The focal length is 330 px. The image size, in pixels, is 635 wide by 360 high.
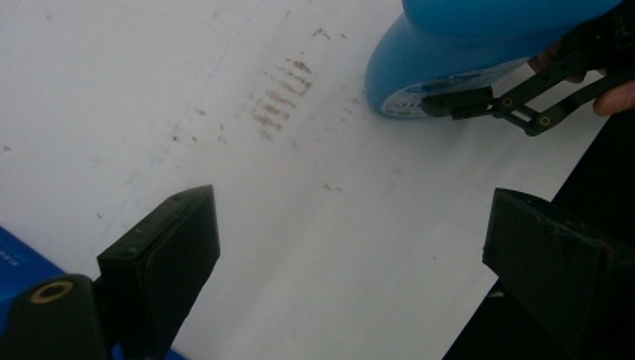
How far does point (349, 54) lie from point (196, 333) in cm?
27.3

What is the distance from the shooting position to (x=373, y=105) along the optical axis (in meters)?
0.265

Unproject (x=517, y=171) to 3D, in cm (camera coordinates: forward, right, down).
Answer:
(27.5, 17.0, -0.7)

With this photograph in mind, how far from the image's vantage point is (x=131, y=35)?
0.281 m

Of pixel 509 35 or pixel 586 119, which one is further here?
pixel 586 119

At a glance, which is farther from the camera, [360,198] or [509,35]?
[360,198]

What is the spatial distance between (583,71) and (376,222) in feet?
0.553

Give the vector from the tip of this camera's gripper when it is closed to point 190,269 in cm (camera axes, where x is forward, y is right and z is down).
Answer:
(-3.2, -4.2, 1.5)

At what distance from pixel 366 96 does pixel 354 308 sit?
0.587 feet

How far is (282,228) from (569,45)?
0.230 meters

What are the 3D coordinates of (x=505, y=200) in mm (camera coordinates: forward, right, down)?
(83, 48, 5)

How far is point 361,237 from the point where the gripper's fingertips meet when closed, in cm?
17.0

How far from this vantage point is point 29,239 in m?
0.282

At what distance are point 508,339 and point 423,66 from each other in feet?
0.845

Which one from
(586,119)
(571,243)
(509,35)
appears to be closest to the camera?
(571,243)

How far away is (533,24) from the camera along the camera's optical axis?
0.399 feet

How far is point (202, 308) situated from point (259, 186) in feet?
0.378

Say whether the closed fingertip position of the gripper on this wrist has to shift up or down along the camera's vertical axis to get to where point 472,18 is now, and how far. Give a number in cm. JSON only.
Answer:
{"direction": "up", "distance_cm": 7.0}

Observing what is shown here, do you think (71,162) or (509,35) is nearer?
(509,35)

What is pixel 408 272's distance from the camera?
0.276 meters

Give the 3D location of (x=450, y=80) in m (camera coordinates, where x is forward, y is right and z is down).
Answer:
(0.179, 0.073, -0.055)

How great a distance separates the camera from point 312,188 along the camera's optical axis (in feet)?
0.909

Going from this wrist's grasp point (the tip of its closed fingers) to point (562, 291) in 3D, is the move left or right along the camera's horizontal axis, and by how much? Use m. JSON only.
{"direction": "right", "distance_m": 0.039}

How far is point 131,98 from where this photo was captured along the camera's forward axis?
28.1 cm

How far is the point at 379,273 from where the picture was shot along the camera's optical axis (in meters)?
0.276

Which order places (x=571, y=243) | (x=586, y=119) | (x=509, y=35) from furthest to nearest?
(x=586, y=119), (x=509, y=35), (x=571, y=243)

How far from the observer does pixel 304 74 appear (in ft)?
0.912
